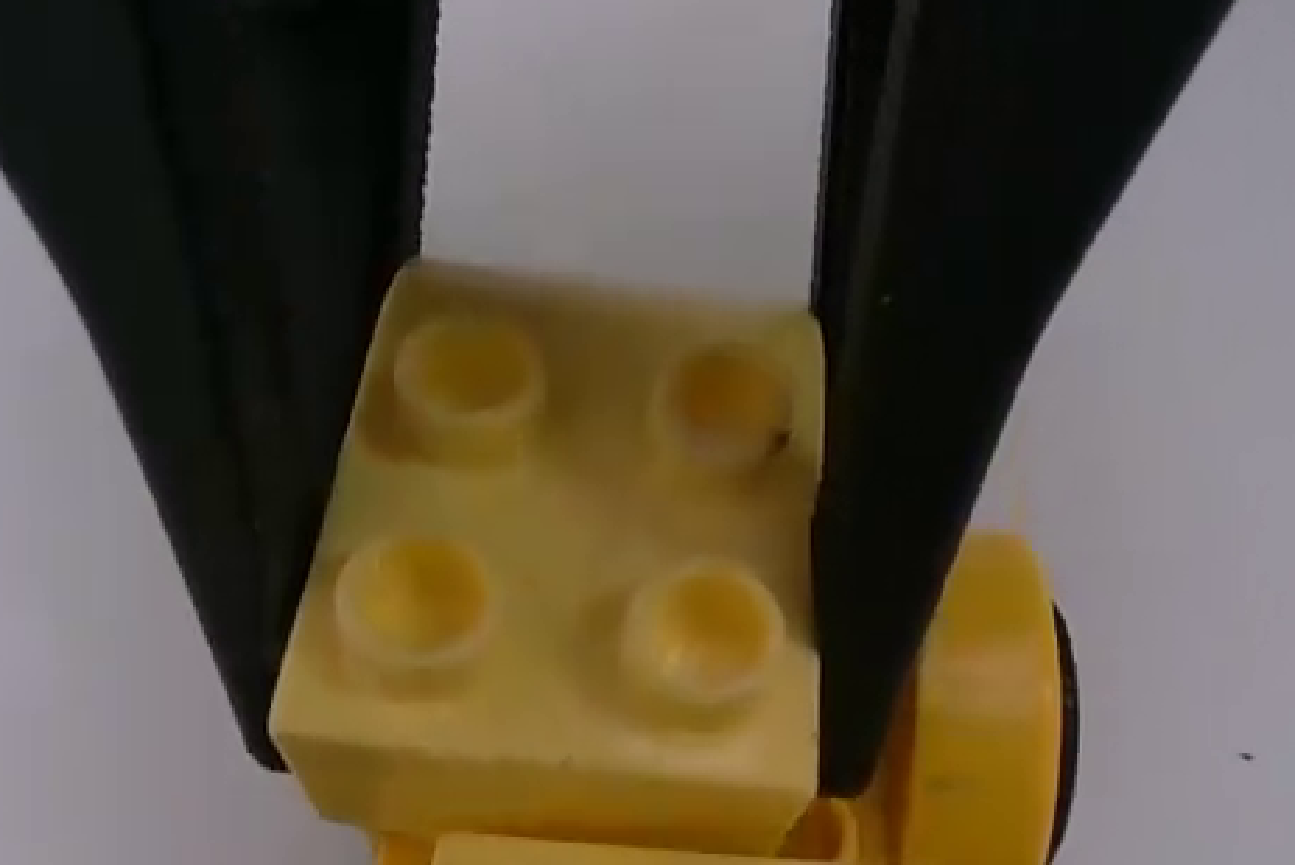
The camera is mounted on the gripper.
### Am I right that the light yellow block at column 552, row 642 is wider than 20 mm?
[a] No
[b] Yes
[b] Yes

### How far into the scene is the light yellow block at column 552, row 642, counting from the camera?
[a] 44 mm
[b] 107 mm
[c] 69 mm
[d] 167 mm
[c] 69 mm

